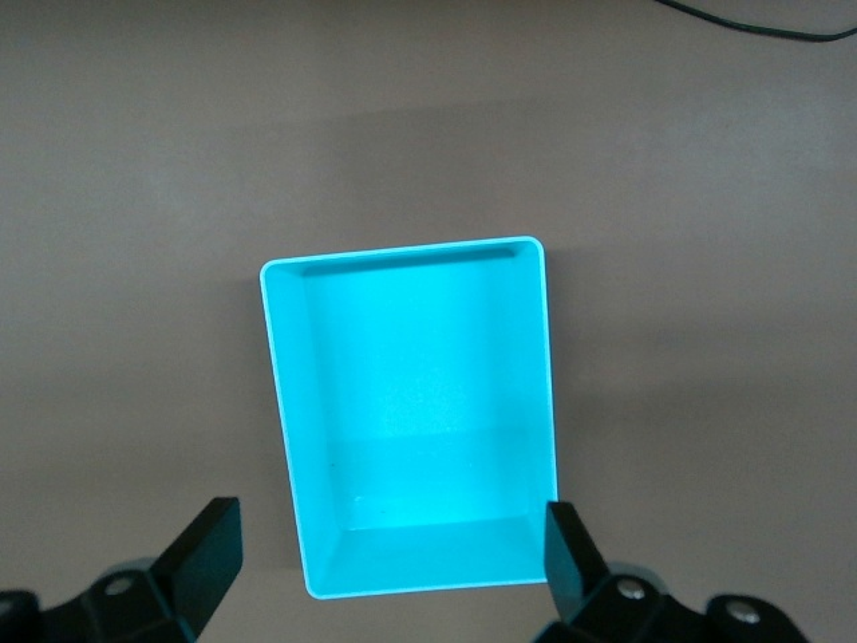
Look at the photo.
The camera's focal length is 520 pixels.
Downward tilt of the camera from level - 82°
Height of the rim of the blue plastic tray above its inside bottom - 9.4 cm
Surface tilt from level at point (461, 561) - 82°
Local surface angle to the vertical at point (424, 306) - 89°
